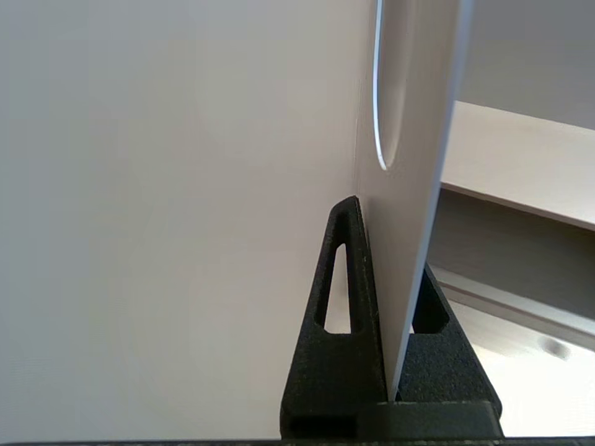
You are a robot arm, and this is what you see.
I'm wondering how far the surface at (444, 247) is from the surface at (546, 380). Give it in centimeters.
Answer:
41.6
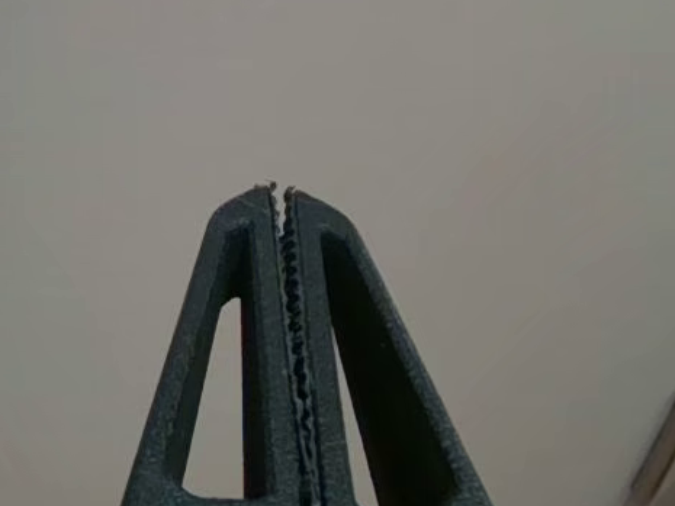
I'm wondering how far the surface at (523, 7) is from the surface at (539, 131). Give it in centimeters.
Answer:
8.1
